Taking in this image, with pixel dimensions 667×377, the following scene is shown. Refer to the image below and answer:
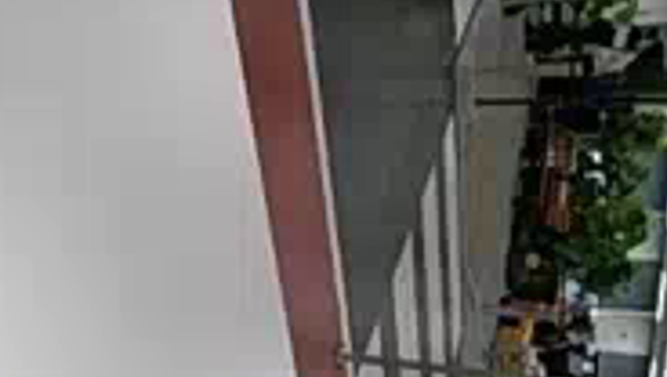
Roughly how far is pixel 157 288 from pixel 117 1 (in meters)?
0.129

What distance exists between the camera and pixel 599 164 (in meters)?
9.504

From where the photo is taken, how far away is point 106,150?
1.015ft

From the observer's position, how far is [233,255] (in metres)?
0.436

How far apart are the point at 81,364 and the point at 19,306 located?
4.7 cm

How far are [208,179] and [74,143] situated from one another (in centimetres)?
12.0

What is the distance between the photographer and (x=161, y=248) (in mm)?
354

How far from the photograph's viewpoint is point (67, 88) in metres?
0.281

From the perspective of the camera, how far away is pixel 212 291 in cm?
40.8

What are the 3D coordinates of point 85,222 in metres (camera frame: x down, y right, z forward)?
(0.013, -0.097, 0.295)

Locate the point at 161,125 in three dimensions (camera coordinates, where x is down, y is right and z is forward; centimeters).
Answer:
(-2.9, -7.9, 35.2)

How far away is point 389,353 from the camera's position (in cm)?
476.0

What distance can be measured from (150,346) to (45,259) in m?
0.092

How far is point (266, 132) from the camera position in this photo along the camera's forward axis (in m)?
2.993

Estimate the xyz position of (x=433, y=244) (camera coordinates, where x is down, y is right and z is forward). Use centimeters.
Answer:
(41.1, 68.1, 585.0)

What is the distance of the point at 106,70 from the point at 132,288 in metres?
0.094

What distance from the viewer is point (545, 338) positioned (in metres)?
9.601
